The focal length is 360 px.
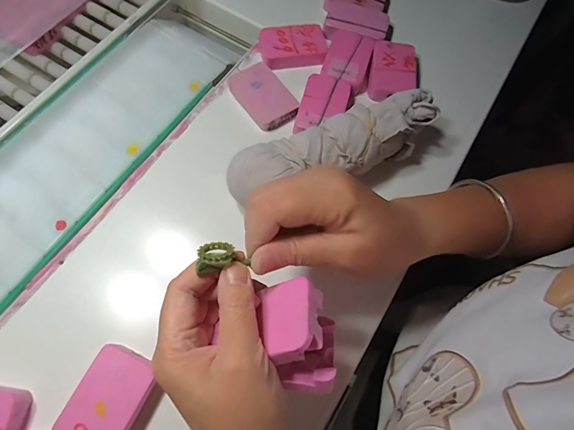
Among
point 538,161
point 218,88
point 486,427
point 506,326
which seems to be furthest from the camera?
point 538,161

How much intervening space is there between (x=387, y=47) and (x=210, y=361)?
0.374m

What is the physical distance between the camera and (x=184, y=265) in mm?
826

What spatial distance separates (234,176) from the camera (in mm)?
298

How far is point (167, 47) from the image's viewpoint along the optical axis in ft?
1.282

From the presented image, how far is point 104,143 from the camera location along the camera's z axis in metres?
0.338

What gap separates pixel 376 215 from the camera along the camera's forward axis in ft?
0.723

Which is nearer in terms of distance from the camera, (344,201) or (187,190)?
(344,201)

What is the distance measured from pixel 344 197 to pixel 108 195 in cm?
23.1

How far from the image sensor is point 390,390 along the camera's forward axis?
30.8 centimetres

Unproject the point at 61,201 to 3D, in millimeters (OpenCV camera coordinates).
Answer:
(-206, -12, 313)

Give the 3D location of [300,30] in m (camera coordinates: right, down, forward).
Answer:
(0.014, -0.209, 0.413)

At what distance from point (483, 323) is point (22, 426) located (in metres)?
0.332

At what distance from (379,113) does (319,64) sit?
12.9 centimetres

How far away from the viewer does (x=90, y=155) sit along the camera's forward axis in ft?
1.090

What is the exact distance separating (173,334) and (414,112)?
277mm

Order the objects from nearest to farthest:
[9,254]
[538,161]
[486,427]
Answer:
[486,427] < [9,254] < [538,161]

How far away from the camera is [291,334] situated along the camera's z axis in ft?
0.648

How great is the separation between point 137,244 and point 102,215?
0.476 metres

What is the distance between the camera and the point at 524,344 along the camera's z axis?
0.219 metres

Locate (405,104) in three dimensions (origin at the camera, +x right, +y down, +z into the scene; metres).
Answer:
(0.105, -0.099, 0.338)

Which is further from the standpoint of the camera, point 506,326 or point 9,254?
point 9,254

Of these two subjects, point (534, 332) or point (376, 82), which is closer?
point (534, 332)
